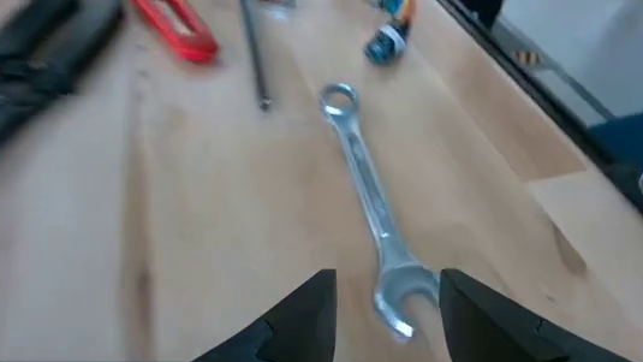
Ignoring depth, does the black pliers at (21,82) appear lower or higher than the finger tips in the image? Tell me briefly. In the image, the black pliers at (21,82) appears higher than the finger tips.
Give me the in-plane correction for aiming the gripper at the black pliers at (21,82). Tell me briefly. I'd say 0.172 m left and 0.054 m up.
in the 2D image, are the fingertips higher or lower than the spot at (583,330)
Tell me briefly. In the 2D image, the fingertips appear higher than the spot at (583,330).
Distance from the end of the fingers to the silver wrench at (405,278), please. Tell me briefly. Looks like 0.048 m.
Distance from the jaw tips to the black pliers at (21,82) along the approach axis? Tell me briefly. Roughly 0.099 m.
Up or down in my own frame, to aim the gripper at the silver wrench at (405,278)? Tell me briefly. Move down.
